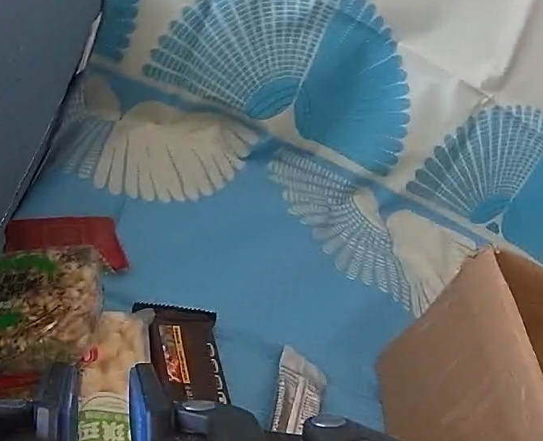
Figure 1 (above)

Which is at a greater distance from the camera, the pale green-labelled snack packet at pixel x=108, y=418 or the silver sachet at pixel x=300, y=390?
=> The silver sachet.
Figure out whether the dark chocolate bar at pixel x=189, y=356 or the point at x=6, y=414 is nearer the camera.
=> The point at x=6, y=414.
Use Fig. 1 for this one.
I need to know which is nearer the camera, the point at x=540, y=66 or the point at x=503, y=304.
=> The point at x=503, y=304.
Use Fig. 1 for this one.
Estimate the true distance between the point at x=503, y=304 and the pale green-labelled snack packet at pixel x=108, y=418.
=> 0.234 m.
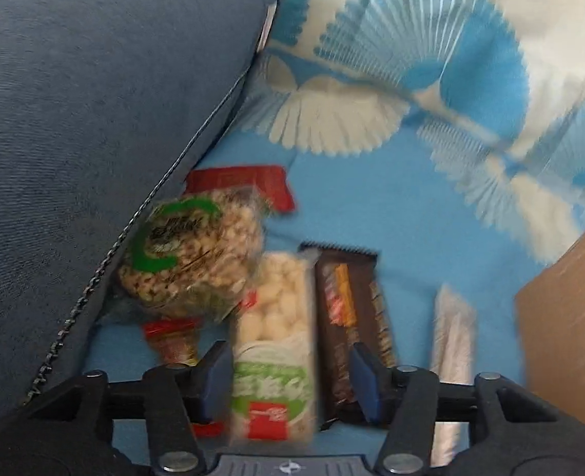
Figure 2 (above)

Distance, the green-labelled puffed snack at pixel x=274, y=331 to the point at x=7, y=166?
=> 0.137 m.
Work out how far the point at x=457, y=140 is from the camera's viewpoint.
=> 0.417 m.
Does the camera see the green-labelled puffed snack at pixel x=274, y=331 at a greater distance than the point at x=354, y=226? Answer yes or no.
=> No.
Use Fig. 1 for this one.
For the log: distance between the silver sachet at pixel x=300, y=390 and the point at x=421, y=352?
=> 0.093 m.
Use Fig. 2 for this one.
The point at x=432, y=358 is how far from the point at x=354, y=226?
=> 0.115 m.
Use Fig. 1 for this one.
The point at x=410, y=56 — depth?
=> 0.582 m.
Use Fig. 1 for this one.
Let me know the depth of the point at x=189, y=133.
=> 0.535 m.
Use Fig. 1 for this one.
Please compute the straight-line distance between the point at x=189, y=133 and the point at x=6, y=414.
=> 0.456 m.
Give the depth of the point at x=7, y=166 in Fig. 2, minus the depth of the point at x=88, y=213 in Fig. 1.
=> -0.336 m.
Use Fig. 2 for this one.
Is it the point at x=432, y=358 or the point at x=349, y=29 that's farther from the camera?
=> The point at x=349, y=29.
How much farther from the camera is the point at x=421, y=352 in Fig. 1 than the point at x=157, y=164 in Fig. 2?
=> 0.200 m.
